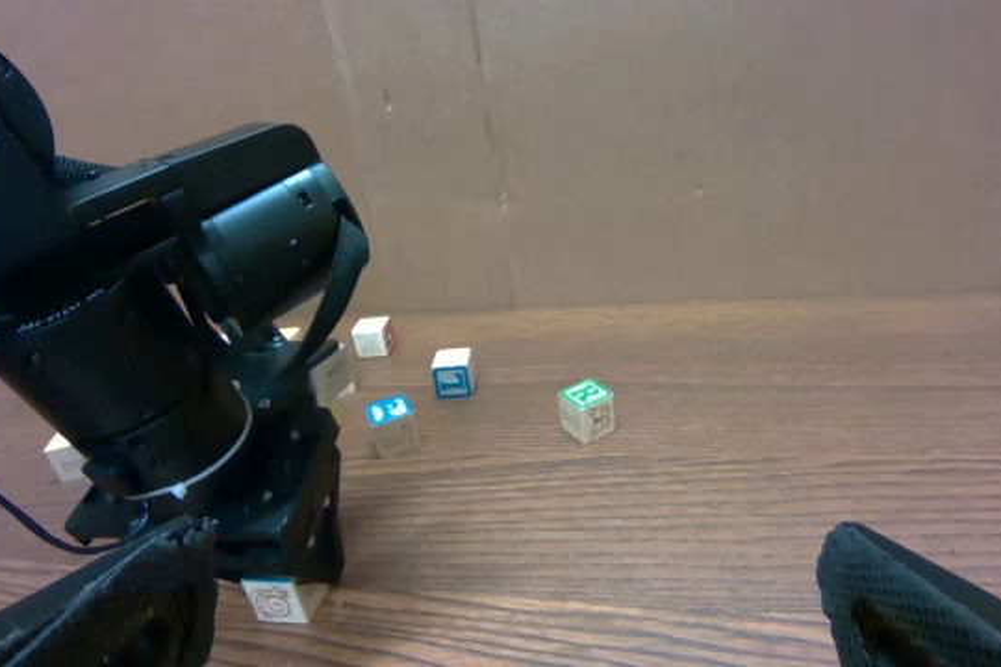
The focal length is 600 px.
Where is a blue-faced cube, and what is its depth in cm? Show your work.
Pixel: (455, 377)
Edge pixels: (454, 349), (454, 397)
Size in the image = 397 - 349 = 48 px
True size ~ 4.0 cm
Distance from the camera = focal length * true size / size in the image = 600 * 4.0 / 48 = 50.0 cm
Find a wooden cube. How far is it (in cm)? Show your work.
Pixel: (286, 601)
Edge pixels: (250, 598), (320, 602)
Size in the image = sqrt((320 - 250)**2 + (602 - 598)**2) = 70 px
True size ~ 3.5 cm
Distance from the camera = focal length * true size / size in the image = 600 * 3.5 / 70 = 30.0 cm
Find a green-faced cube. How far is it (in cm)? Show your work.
Pixel: (586, 399)
Edge pixels: (584, 382), (590, 441)
Size in the image = sqrt((590 - 584)**2 + (441 - 382)**2) = 59 px
True size ~ 4.1 cm
Distance from the camera = focal length * true size / size in the image = 600 * 4.1 / 59 = 41.7 cm
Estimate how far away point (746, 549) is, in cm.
32.3
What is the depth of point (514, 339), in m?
0.585
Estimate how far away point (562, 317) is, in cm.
62.2
